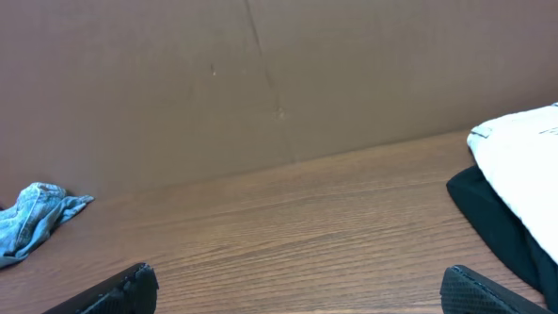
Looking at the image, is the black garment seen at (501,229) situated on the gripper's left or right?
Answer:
right
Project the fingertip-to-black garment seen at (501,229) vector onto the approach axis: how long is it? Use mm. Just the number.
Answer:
198
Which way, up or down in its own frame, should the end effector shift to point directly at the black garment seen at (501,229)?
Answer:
down
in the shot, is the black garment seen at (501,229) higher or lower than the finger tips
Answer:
higher
